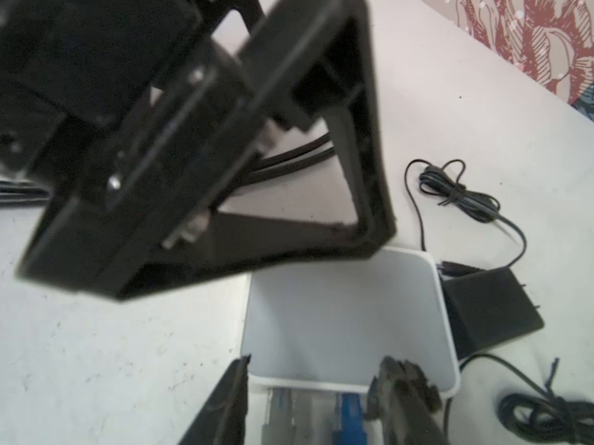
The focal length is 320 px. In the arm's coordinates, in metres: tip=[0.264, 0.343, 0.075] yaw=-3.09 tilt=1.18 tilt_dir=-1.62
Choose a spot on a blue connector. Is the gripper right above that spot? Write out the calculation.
Blue connector: at (349, 438)
Going straight down, the gripper lands at: (278, 405)
Offset right in the picture ≈ 0.029 m
Offset up in the picture ≈ -0.011 m
Picture right, in the arm's axes = (cos(yaw), sin(yaw)) = (cos(-3.09), sin(-3.09)) = (-0.999, -0.052)
Picture up, in the arm's axes = (-sin(yaw), cos(yaw)) = (0.052, -0.999)
Move = offset right · picture right + offset up · picture up = 0.029 · (-0.999, -0.052) + (-0.011) · (0.052, -0.999) = (-0.030, 0.009) m
Goal = tip + move = (0.264, 0.343) + (-0.030, 0.009) = (0.234, 0.352) m
Length of the move = √((-0.030)² + 0.009²) = 0.031 m
Lined up (within 0.02 m)? 0.031 ≥ 0.02, so no
